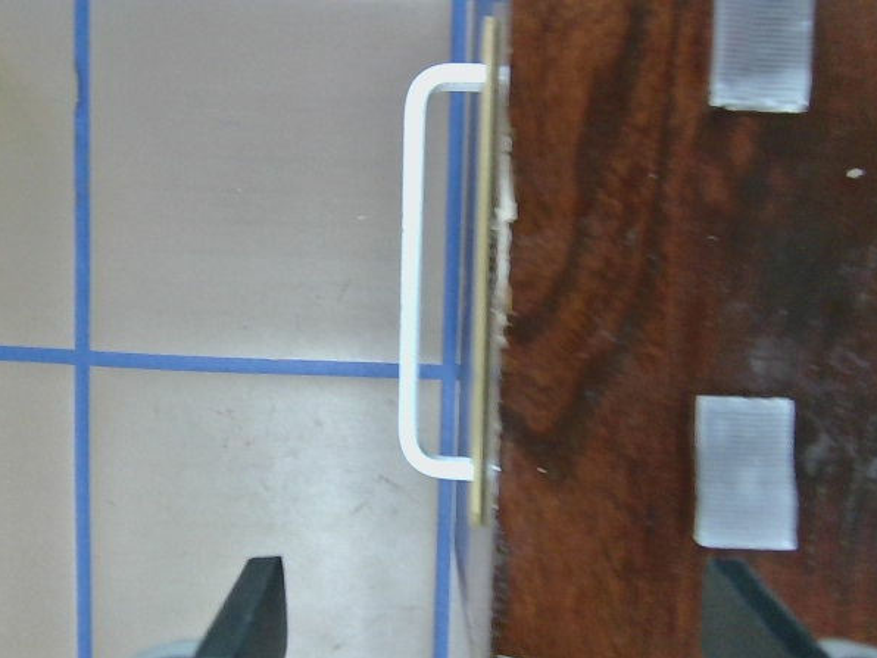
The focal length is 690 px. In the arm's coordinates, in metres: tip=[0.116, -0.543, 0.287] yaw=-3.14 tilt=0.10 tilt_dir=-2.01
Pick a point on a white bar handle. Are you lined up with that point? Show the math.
White bar handle: at (446, 77)
Going straight down, the gripper lands at: (440, 362)
Gap right in the image ≈ -0.001 m
Gap up in the image ≈ 0.134 m
Image right, in the arm's axes = (cos(yaw), sin(yaw)) = (cos(-3.14), sin(-3.14)) = (-1.000, -0.002)
Image up, in the arm's axes = (-sin(yaw), cos(yaw)) = (0.002, -1.000)
Move = gap right * image right + gap up * image up = -0.001 * (-1.000, -0.002) + 0.134 * (0.002, -1.000) = (0.001, -0.134) m
Goal = tip + move = (0.116, -0.543) + (0.001, -0.134) = (0.117, -0.677) m
Length of the move = sqrt(0.001^2 + (-0.134)^2) = 0.134 m
Lined up (within 0.02 m)? 0.134 >= 0.02, so no
